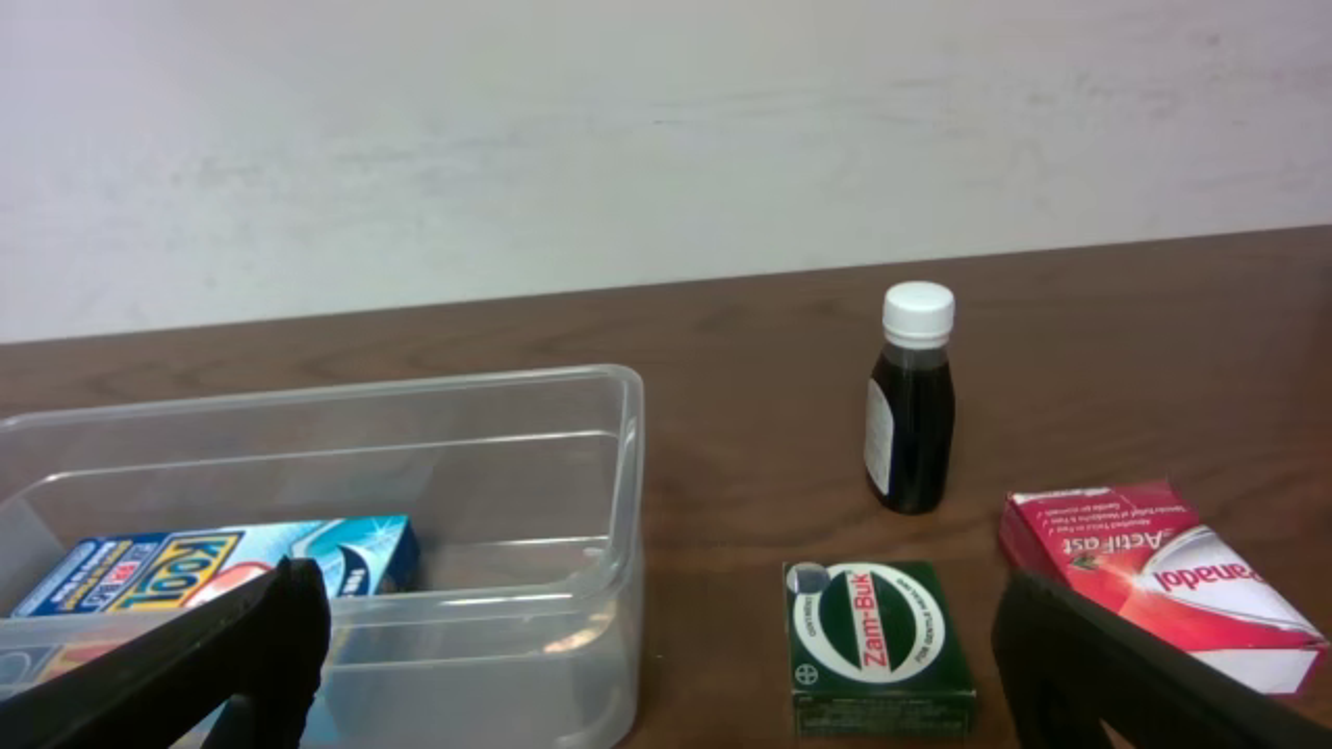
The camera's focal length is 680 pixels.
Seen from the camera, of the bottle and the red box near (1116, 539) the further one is the bottle.
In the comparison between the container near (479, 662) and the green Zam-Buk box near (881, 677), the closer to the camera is the container.
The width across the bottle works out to 3.7cm.
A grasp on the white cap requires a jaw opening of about 2.8cm.
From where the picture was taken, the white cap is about 28.9cm away.
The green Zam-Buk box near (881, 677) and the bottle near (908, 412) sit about 12.0cm from each other.
